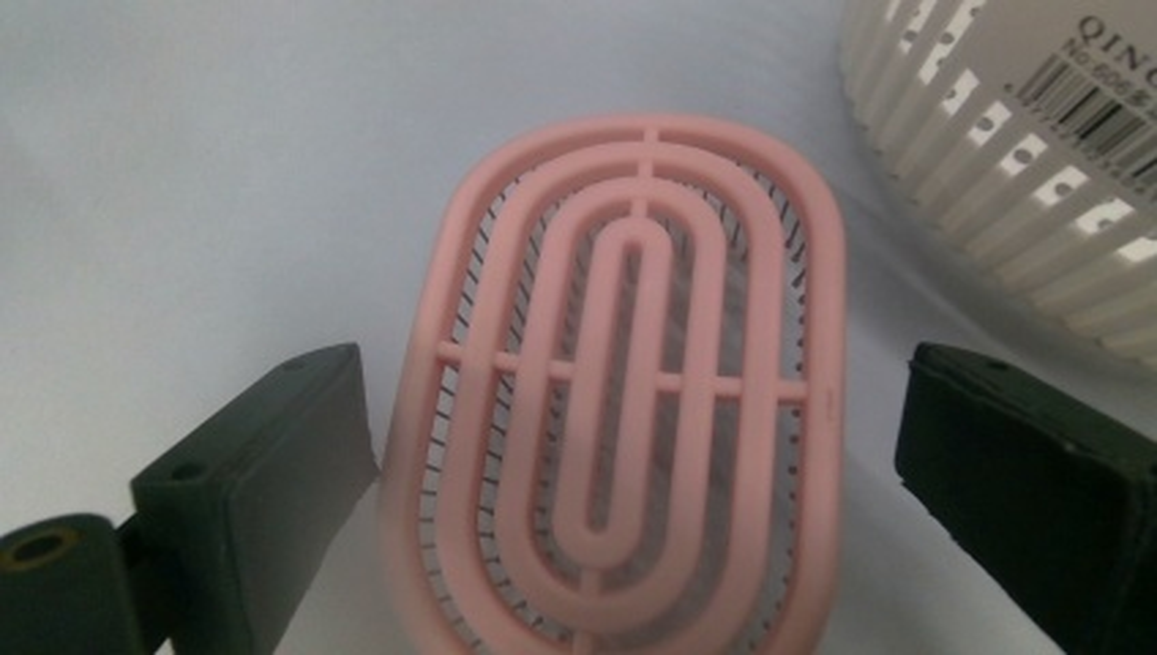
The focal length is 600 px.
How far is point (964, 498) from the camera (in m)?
0.081
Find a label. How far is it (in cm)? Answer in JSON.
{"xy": [1054, 50], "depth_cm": 8.6}
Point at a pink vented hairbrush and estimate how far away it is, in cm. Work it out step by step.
Location: (593, 462)
Endpoints: (402, 384), (841, 384)
Size in the image = 841 - 402 = 439 px
Actual size ≈ 7.2 cm
Distance from the camera = focal length · actual size / size in the image = 600 · 7.2 / 439 = 9.8 cm
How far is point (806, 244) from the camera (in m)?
0.101
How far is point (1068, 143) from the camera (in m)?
0.093
